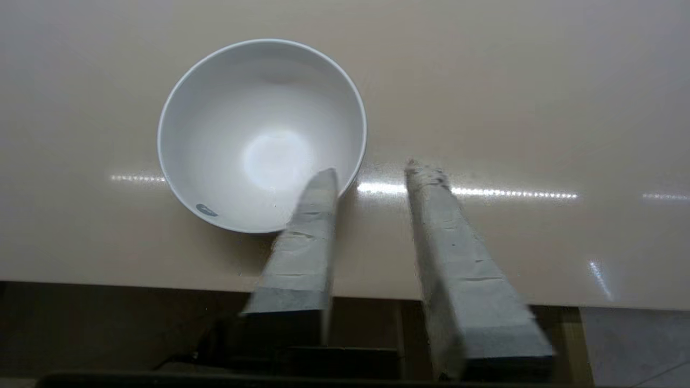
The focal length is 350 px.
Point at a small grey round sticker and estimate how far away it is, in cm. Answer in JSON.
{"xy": [202, 208], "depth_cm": 19.3}
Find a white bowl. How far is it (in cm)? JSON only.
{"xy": [262, 124], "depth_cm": 25.5}
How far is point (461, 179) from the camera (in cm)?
26.0
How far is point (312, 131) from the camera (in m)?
0.258
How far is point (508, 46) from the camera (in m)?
0.290
